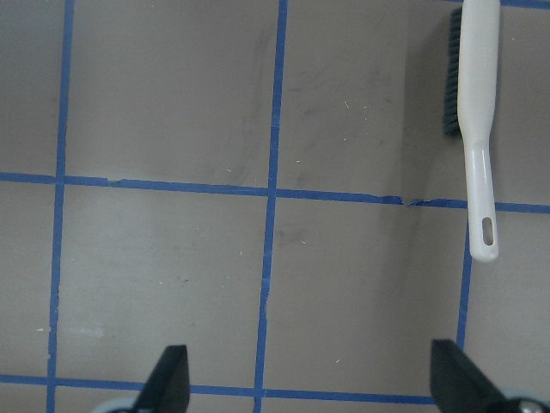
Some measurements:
How far is the brush handle at pixel (482, 219) beyond where the jaws currently end, along the gripper axis?
Options: 23.9 cm | 12.3 cm | 3.2 cm | 6.3 cm
=> 23.9 cm
what's the in-plane offset to the brush handle at pixel (482, 219) from the tool tip's line
Options: right: 18.9 cm, up: 2.2 cm | left: 18.9 cm, down: 2.2 cm | right: 18.9 cm, down: 2.2 cm | left: 18.9 cm, up: 2.2 cm
=> right: 18.9 cm, up: 2.2 cm
